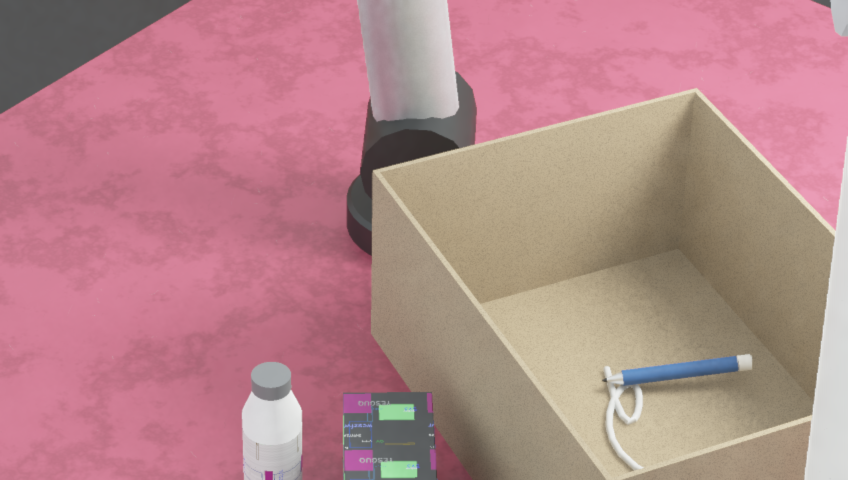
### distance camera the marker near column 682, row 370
2.05 metres or so.

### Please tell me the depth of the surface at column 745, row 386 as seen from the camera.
About 2.07 metres.

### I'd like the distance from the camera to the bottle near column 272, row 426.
Depth: 1.89 metres.

